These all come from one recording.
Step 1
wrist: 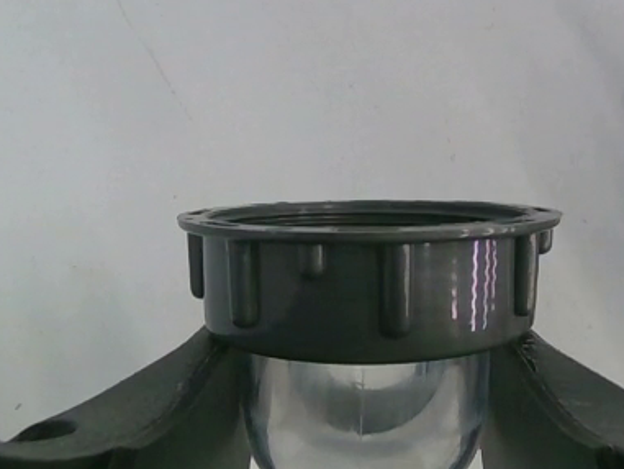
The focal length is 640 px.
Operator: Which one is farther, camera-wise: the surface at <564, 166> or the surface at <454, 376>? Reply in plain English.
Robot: The surface at <564, 166> is further away.
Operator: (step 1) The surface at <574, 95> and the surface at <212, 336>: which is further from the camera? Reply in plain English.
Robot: The surface at <574, 95>, I'd say.
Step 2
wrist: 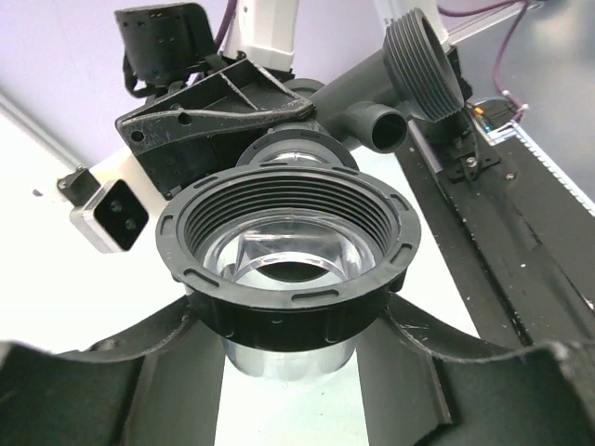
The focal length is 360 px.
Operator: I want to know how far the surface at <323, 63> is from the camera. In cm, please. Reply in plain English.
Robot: Looks like 75.1cm.
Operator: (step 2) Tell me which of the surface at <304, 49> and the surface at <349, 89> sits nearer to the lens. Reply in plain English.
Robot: That would be the surface at <349, 89>.
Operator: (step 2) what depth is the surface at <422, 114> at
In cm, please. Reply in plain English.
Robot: I'd say 20.8cm.
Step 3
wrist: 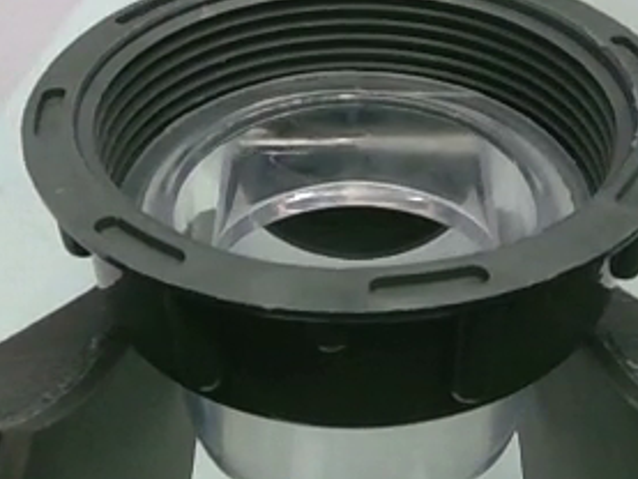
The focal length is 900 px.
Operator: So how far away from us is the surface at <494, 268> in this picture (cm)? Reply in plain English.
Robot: 8.4cm from the camera.
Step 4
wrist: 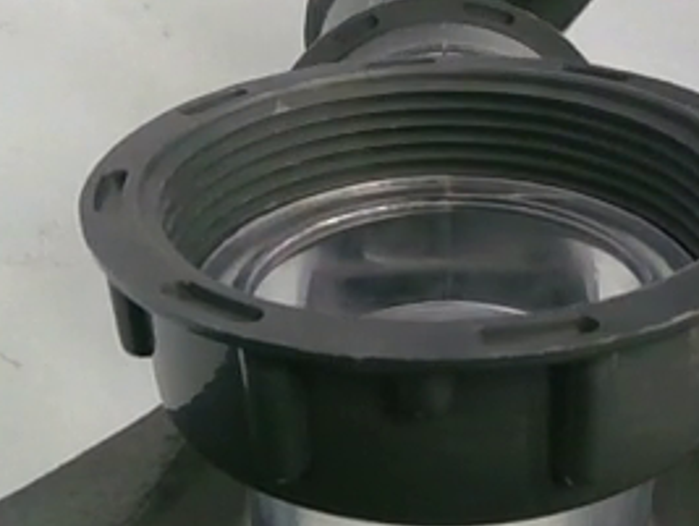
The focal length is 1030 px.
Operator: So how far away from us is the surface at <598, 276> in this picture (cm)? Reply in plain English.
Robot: The depth is 12.6cm.
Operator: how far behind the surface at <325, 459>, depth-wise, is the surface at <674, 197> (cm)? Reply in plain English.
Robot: 3.3cm farther.
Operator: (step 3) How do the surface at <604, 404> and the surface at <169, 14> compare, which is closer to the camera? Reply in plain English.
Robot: The surface at <604, 404>.
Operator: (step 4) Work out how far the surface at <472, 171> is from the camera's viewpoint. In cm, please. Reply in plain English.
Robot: I'd say 13.8cm.
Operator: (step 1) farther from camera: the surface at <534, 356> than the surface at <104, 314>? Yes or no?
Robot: No.
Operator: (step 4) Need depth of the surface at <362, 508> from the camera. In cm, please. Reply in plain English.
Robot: Maybe 8.8cm.
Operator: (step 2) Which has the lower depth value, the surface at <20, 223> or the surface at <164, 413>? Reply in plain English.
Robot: The surface at <164, 413>, I think.
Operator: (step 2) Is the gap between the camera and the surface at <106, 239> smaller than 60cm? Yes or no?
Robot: Yes.
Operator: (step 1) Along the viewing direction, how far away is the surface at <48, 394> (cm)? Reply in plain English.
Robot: Somewhere near 31.1cm.
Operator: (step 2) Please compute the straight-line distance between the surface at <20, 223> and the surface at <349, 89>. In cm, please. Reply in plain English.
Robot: That's roughly 74.5cm.
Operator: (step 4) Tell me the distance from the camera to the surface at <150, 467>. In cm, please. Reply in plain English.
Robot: Its depth is about 9.9cm.
